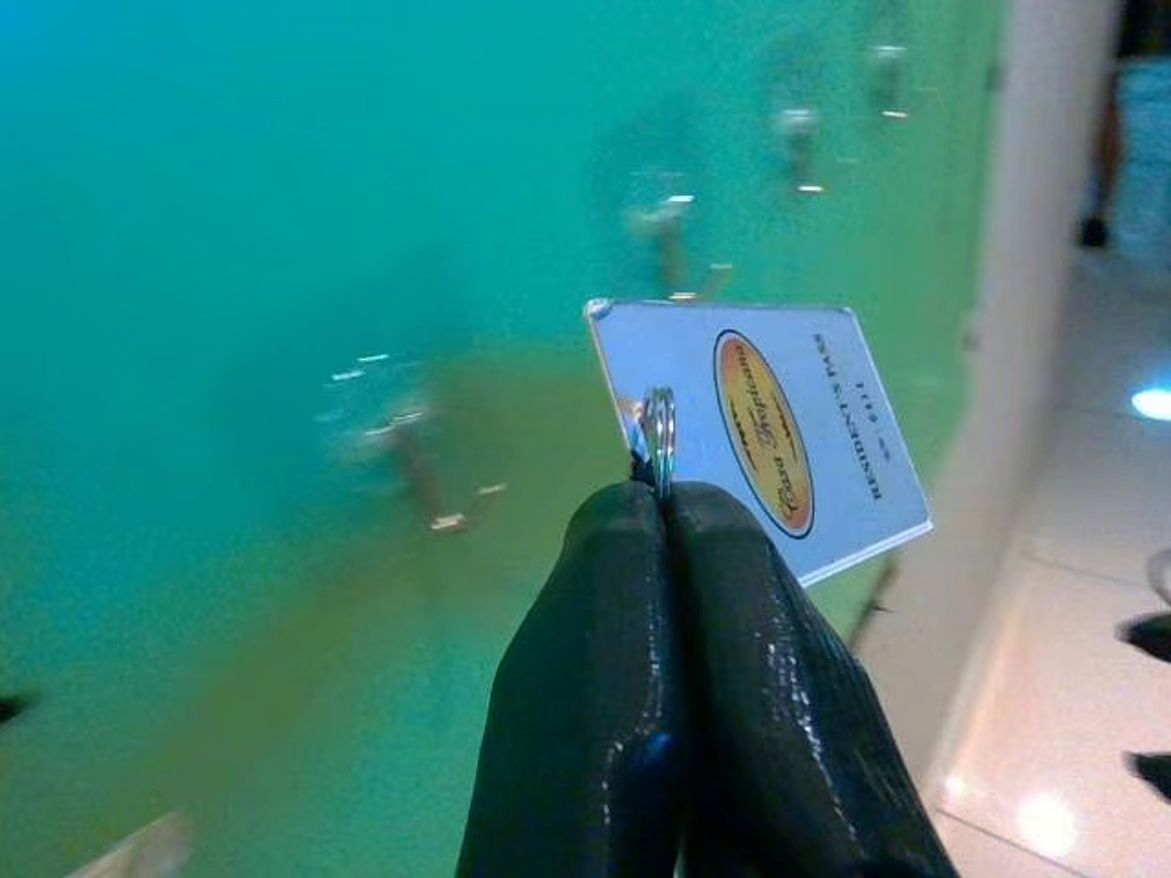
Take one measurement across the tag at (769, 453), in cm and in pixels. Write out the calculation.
Actual size ≈ 5.5 cm
Edges: (711, 304), (818, 579)
Size in pixels = √((818 - 711)² + (579 - 304)²) = 295 px
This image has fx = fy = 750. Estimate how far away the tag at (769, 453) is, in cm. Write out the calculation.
Distance = focal length · actual size / size in pixels = 750 · 5.5 / 295 = 14.0 cm
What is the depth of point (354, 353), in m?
0.144
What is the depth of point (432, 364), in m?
0.159
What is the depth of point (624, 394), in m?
0.120
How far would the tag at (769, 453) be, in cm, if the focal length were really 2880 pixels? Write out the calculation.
Distance = focal length · actual size / size in pixels = 2880 · 5.5 / 295 = 53.7 cm
